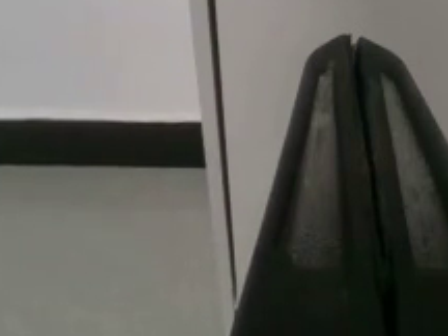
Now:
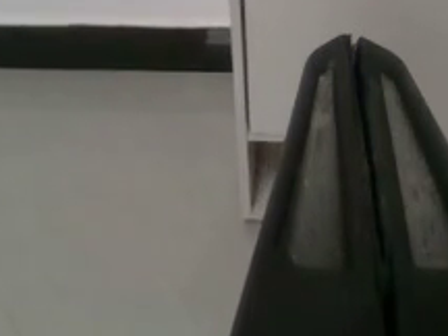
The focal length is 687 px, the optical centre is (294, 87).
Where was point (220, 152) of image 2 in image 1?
[201, 282]
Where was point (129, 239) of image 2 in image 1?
out of view
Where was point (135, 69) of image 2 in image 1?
[103, 168]
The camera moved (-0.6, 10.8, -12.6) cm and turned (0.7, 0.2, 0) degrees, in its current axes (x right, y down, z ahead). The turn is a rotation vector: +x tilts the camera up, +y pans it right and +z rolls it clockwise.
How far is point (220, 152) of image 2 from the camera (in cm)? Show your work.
Match in image 1: (201, 282)
Lens distortion: small
Corrected for the turn = (201, 282) rotated by (-0.7, -0.2, 0) degrees = (198, 291)
Disparity in y = 291 − 152 = 139 px
Pixels from centre = 291 − 87 = 204 px
Depth = (focal length × move down − pixels from centre × move ahead) ÷ disparity = (687 × 10.8 − 204 × (-12.6)) ÷ 139 = (7419.6 − (-2570.4)) ÷ 139 = 9990 ÷ 139 = 71.9 cm
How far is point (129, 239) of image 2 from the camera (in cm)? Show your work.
Match in image 1: out of view, so can't triangulate
Depth ≈ 64.1 cm
